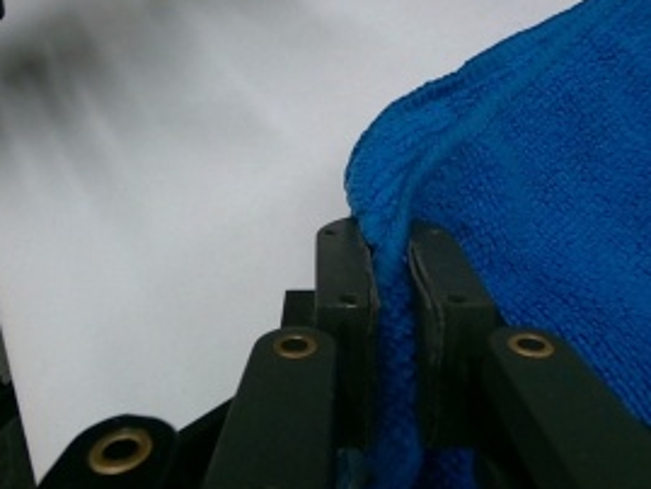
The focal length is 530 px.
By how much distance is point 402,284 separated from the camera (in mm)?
91

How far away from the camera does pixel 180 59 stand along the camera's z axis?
23.6cm

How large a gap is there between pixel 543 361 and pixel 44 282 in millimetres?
182

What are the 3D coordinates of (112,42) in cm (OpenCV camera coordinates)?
(-10.5, -10.0, 25.7)

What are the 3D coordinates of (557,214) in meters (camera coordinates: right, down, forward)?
(0.054, -0.007, 0.120)

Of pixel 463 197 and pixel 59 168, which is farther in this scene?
pixel 59 168

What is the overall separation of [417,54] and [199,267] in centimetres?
11.4

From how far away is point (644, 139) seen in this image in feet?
0.403

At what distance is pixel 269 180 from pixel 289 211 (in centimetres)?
1.7

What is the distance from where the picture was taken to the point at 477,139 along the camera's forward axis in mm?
137

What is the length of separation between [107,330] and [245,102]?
0.101 meters

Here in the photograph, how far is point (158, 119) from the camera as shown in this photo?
220mm

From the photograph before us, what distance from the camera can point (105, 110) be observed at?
9.15 inches

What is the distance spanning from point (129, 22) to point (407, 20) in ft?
0.471

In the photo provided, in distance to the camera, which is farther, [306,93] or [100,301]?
[306,93]

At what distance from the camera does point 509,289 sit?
11.3 centimetres

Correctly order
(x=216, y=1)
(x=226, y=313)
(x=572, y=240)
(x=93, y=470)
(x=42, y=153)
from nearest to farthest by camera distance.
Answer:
(x=93, y=470) < (x=572, y=240) < (x=226, y=313) < (x=42, y=153) < (x=216, y=1)

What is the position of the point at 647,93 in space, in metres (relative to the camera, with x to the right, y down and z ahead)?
(0.081, -0.038, 0.129)

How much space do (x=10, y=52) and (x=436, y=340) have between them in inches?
11.72

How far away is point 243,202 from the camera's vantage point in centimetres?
18.6

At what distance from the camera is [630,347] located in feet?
0.319

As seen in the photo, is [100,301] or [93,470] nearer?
[93,470]

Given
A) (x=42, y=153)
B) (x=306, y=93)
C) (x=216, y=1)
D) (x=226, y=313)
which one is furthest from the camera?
(x=216, y=1)
